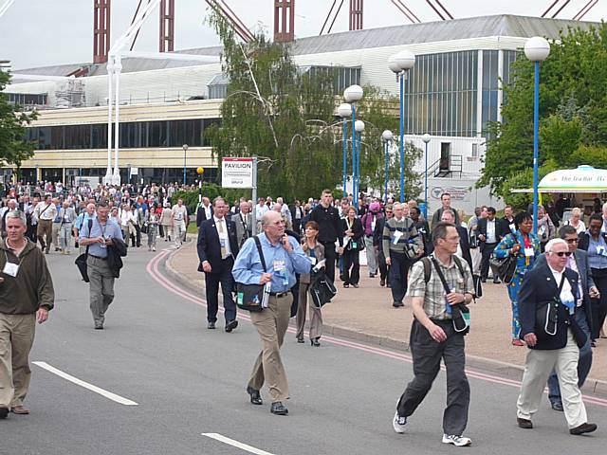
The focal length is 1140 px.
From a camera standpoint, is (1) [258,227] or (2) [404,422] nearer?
(2) [404,422]

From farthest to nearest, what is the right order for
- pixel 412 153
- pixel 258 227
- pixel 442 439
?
pixel 412 153 > pixel 258 227 > pixel 442 439

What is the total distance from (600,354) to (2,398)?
303 inches

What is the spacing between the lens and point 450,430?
347 inches

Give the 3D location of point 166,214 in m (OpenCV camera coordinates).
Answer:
(-5.26, -0.49, 43.94)

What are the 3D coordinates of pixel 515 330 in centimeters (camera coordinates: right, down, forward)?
(265, 129, 1429)

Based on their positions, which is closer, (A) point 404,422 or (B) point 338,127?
(A) point 404,422

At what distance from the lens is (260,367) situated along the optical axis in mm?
10445

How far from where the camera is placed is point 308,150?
56.6m

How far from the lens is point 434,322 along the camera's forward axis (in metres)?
8.92

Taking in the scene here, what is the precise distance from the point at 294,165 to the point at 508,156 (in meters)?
10.4

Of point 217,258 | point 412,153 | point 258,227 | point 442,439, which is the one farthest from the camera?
point 412,153

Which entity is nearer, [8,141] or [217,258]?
[217,258]

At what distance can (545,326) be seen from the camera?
9.52 metres

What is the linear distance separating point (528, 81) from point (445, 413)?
47.9 m

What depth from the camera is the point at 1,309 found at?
32.1 feet

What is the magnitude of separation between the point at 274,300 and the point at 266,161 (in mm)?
46840

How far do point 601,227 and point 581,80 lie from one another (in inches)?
1609

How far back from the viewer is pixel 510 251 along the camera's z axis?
546 inches

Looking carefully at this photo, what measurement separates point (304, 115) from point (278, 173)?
3788 millimetres

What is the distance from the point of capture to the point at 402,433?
930cm

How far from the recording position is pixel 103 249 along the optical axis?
1658cm

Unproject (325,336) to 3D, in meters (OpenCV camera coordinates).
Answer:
(0.32, 1.56, 16.34)
